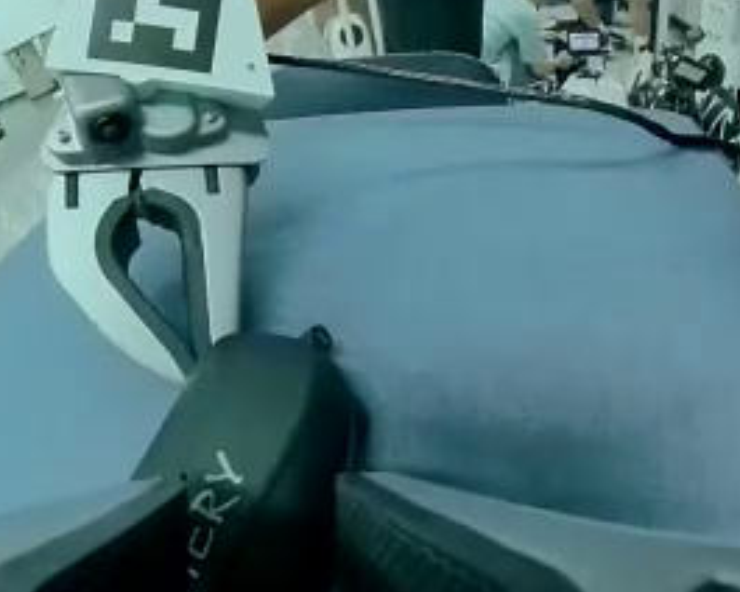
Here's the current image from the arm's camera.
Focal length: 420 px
Where along the depth axis is the case near [249, 498], counting from the camera? (Unit: millimetres) Format: JSON
Answer:
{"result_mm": 100}
Camera-to-spot at [347, 247] range? (Unit: millimetres) Format: JSON
Answer:
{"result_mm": 268}
distance camera the spot at [414, 132]
(Unit: millimetres) Format: JSON
Answer:
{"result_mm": 356}
is the spot at [57, 478] behind the spot at [364, 235] depth-wise
Format: JSON
Answer:
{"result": false}
